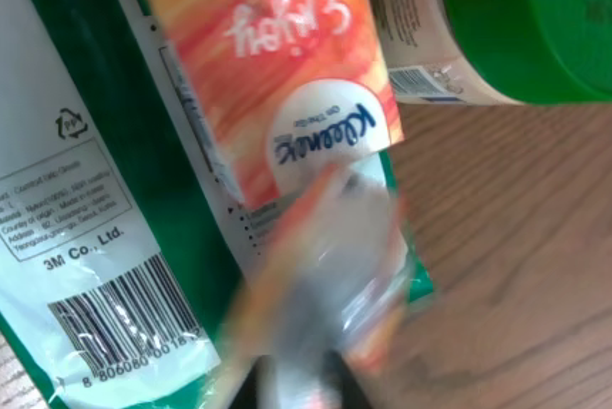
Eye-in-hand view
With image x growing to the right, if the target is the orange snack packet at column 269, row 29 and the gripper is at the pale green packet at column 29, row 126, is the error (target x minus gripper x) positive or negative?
Positive.
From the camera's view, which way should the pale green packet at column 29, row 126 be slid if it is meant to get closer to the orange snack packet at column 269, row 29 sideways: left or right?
Right.
